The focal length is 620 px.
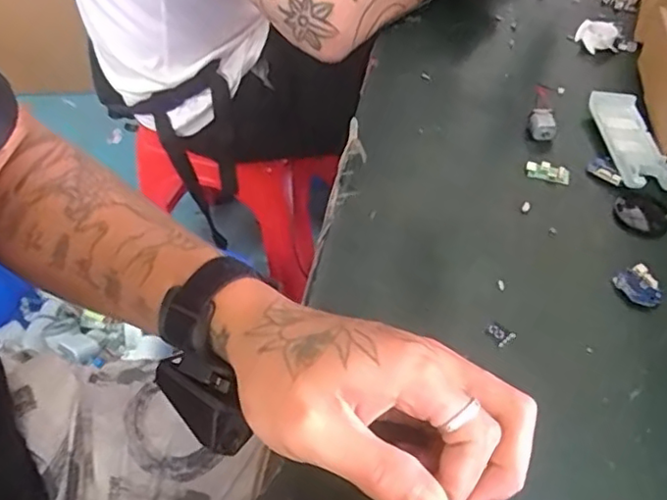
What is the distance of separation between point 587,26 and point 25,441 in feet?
1.887

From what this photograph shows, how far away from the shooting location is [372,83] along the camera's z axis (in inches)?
20.55

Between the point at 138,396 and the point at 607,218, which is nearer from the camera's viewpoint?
the point at 607,218

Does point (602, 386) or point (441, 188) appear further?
point (441, 188)

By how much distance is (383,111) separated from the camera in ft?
1.639

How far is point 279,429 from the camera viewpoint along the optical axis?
26.5 centimetres

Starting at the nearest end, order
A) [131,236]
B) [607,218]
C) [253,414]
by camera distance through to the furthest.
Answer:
[253,414] → [131,236] → [607,218]

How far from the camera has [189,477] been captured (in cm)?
49.3

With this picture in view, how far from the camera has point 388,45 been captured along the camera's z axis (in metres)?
0.556

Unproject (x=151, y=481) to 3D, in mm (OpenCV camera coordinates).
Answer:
(-140, 179, 489)

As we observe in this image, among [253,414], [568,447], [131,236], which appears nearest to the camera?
[253,414]

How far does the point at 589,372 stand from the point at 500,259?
9.3cm

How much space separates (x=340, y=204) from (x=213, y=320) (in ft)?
0.507

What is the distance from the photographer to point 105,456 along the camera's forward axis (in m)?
0.495

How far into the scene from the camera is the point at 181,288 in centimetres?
33.0

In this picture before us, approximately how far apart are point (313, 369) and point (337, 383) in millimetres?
13

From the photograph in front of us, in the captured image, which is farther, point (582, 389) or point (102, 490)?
point (102, 490)

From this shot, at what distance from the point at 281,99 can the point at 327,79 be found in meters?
0.081

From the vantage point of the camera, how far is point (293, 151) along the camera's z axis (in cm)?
86.0

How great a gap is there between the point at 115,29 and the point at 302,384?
63.1 cm

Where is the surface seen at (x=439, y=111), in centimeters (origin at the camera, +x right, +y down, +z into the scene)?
(8.7, -11.3, 50.1)

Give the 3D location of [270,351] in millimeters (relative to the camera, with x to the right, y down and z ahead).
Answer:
(-29, 46, 286)

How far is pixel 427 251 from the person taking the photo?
413 mm
